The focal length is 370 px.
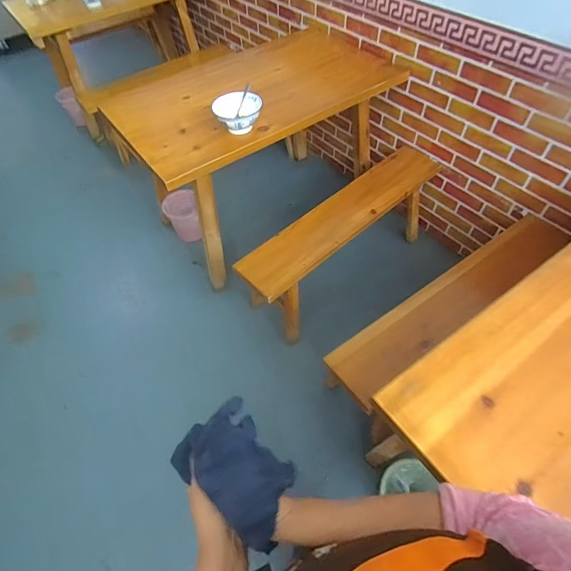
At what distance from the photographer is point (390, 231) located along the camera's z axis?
2.05 metres

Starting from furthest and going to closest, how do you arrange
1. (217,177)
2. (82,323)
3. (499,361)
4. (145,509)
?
(217,177) → (82,323) → (145,509) → (499,361)

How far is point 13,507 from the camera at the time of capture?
1.36 meters

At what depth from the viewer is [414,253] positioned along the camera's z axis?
2.05m

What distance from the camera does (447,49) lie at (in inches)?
57.11

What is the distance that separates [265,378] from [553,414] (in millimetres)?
1343

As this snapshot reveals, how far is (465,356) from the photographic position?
0.86m

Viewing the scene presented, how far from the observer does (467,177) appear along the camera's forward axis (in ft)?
5.42

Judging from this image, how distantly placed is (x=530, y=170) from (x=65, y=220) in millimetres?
2455

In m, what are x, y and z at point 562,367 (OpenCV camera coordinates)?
(0.590, 0.176, 0.816)

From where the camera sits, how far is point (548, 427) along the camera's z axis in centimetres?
75.0

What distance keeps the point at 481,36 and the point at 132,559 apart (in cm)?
218.7

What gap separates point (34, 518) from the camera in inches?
53.05

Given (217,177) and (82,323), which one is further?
(217,177)

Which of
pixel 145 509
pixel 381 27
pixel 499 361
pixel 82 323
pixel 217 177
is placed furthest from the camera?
pixel 217 177

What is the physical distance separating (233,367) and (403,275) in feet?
3.53

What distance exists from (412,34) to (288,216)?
3.742ft

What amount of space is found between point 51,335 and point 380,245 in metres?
1.77

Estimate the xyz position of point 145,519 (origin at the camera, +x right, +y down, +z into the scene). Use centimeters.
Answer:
(-54.4, 90.9, 140.8)

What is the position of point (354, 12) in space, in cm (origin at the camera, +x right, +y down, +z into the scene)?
(29.8, -118.9, 167.7)

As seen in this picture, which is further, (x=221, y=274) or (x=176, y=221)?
(x=176, y=221)

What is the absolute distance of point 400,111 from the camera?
175.3cm

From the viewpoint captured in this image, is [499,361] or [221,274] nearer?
[499,361]
